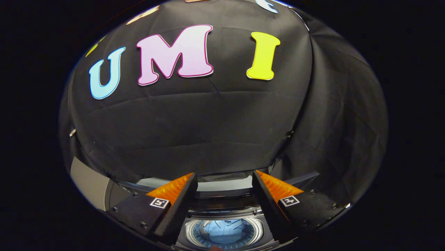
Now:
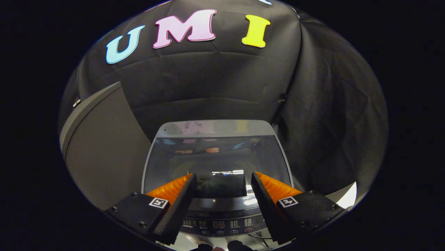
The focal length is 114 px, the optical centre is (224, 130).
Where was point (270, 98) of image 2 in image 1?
[275, 137]
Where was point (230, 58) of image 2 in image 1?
[232, 99]
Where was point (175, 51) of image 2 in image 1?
[165, 91]
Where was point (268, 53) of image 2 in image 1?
[277, 86]
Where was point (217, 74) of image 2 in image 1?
[217, 119]
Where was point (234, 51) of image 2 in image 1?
[237, 90]
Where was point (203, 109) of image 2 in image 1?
[205, 154]
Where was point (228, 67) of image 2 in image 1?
[231, 110]
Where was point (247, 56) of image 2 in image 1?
[252, 93]
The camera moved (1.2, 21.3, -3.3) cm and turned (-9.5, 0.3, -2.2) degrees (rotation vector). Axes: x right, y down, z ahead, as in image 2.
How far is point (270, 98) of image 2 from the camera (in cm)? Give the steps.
In image 1: (275, 137)
Lens distortion: too large to triangulate
Depth ≈ 75.8 cm
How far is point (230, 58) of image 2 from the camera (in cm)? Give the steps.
In image 1: (232, 99)
Lens distortion: too large to triangulate
Depth ≈ 52.4 cm
